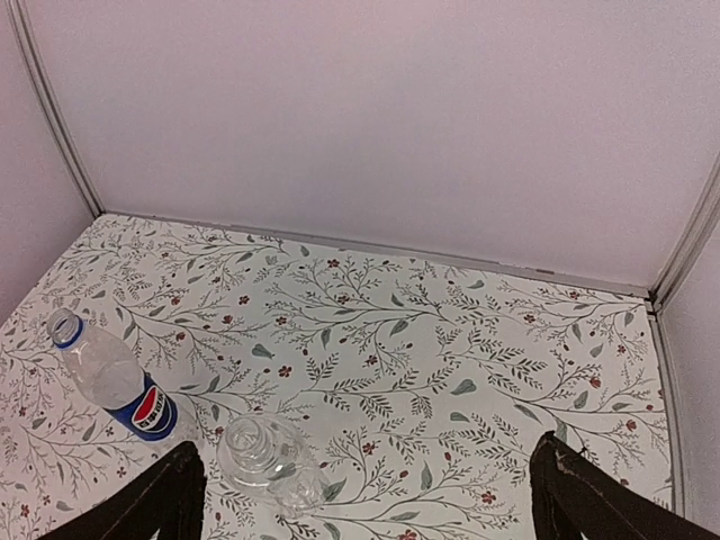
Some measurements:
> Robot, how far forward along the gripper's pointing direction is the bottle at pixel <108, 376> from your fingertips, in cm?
Approx. 13 cm
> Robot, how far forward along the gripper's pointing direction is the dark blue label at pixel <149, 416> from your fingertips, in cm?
Approx. 15 cm
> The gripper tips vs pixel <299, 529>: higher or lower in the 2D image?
Higher
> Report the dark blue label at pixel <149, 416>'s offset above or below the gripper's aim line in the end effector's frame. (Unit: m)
0.16 m down
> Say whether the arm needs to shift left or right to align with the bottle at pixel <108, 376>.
Left
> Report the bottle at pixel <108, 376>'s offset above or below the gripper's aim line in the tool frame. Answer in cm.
10 cm down
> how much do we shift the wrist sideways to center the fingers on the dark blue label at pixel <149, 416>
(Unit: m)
0.20 m left
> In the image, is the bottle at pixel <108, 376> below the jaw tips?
No
